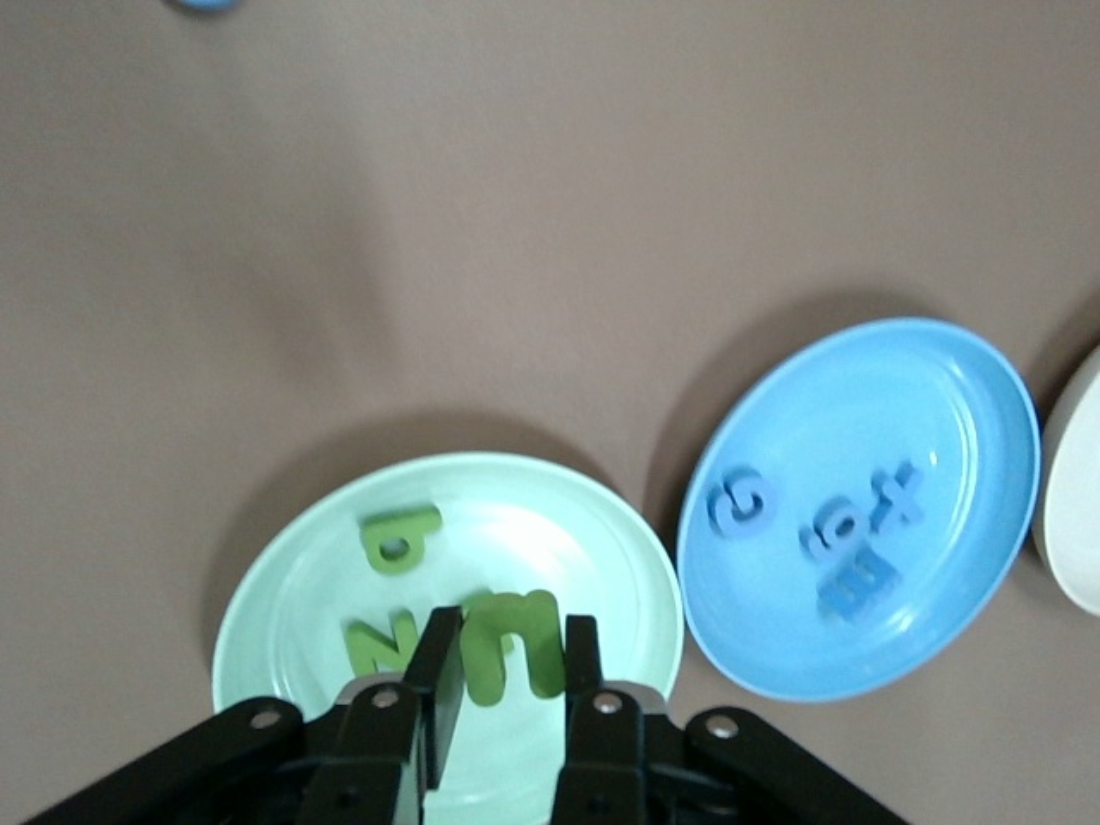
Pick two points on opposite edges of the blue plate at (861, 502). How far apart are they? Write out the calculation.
Real size: about 19.5 cm
Edges: (709, 657), (1007, 360)
Size in pixels = sqrt((1007 - 709)^2 + (657 - 360)^2) = 421 px
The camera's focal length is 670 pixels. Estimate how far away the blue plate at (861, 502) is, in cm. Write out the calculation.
Distance = focal length * real size / size in pixels = 670 * 19.5 / 421 = 31.0 cm
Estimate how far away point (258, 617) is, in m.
0.263
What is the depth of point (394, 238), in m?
0.247
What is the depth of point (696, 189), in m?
0.271
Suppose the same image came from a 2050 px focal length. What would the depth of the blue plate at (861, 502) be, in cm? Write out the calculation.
Distance = focal length * real size / size in pixels = 2050 * 19.5 / 421 = 95.0 cm
